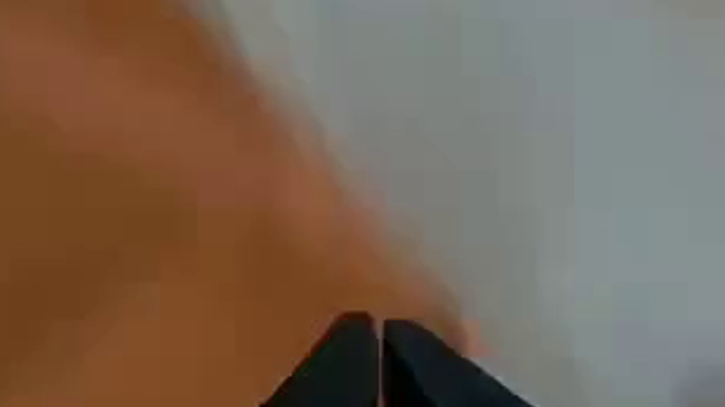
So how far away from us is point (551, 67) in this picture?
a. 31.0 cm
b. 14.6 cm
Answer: b
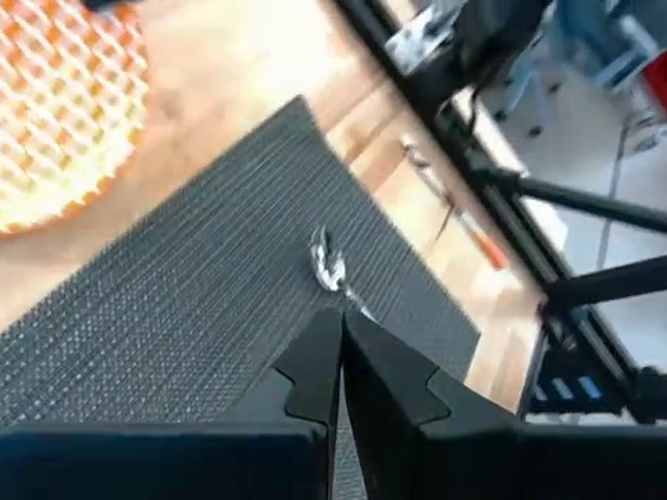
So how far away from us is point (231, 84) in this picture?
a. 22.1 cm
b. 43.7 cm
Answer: b
